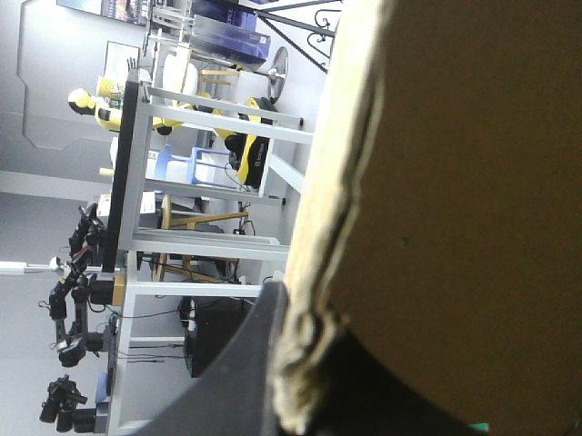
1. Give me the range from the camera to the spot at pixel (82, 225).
2.30 metres
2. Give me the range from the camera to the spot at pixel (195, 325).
2.19 metres
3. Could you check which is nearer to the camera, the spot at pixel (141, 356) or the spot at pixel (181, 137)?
the spot at pixel (141, 356)
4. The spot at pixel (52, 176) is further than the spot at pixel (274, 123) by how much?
2.51 metres
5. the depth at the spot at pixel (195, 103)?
2.69 metres
